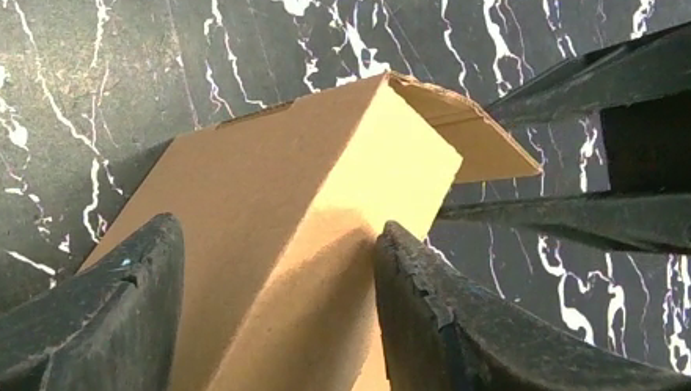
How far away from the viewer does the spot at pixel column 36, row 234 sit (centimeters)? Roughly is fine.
23 cm
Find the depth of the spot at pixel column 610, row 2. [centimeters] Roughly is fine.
45 cm
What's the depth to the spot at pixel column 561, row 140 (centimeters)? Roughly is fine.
42 cm
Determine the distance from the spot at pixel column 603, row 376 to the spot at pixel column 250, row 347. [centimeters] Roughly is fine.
8 cm
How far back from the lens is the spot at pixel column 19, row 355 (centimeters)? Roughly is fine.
7 cm
